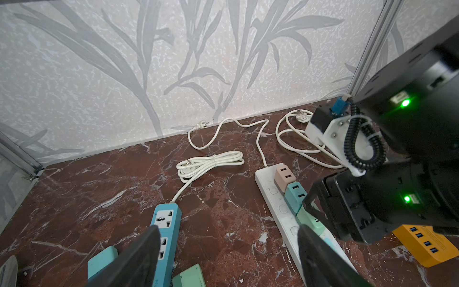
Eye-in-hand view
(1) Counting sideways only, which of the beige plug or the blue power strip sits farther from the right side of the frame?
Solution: the blue power strip
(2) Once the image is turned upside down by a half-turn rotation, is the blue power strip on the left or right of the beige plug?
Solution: right
